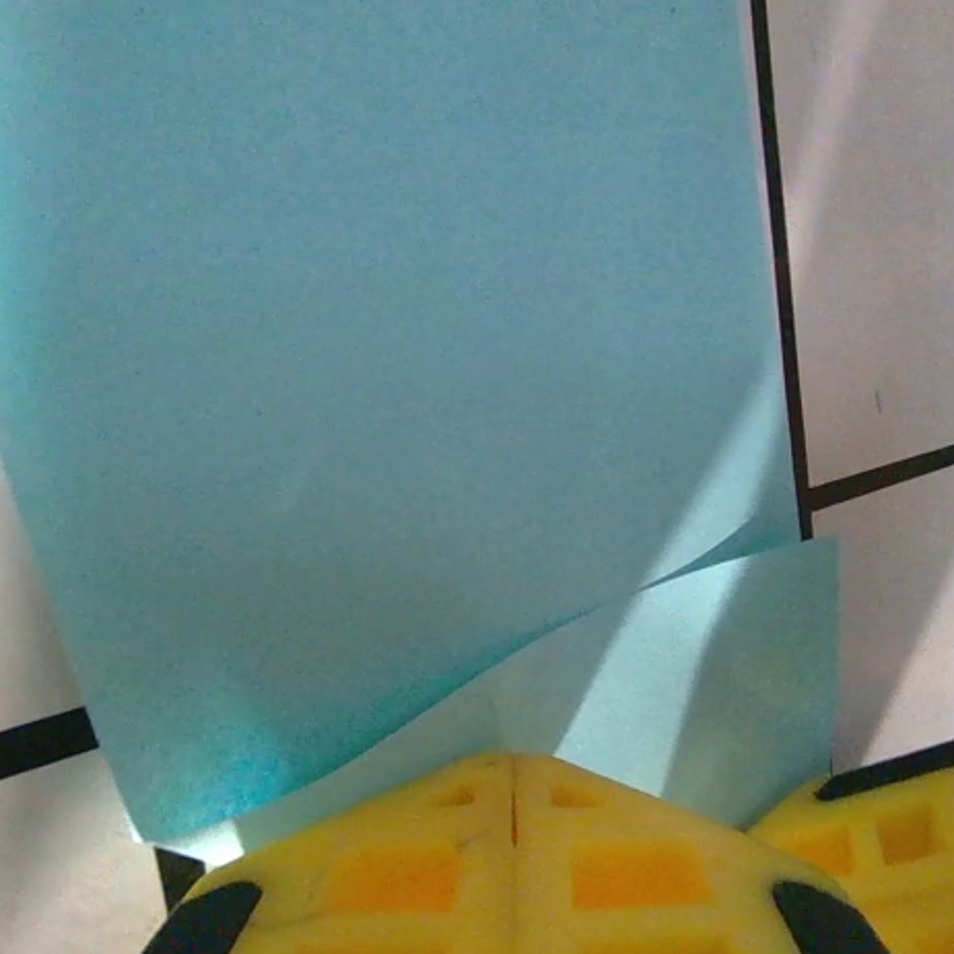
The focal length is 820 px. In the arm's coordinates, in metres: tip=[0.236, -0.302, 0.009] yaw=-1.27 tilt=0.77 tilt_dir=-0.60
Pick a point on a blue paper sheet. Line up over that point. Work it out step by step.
Blue paper sheet: at (373, 351)
Spot straight below the gripper: (492, 791)
Error right in the picture ≈ -0.015 m
Error up in the picture ≈ 0.050 m
Picture right, in the arm's axes = (cos(yaw), sin(yaw)) = (cos(-1.27), sin(-1.27)) = (0.296, -0.955)
Picture up, in the arm's axes = (-sin(yaw), cos(yaw)) = (0.955, 0.296)
Move = error right × picture right + error up × picture up = -0.015 × (0.296, -0.955) + 0.050 × (0.955, 0.296) = (0.043, 0.029) m
Goal = tip + move = (0.236, -0.302) + (0.043, 0.029) = (0.279, -0.273) m
Distance to move = √(0.043² + 0.029²) = 0.052 m
Lined up already (within 0.02 m)? 0.052 ≥ 0.02, so no
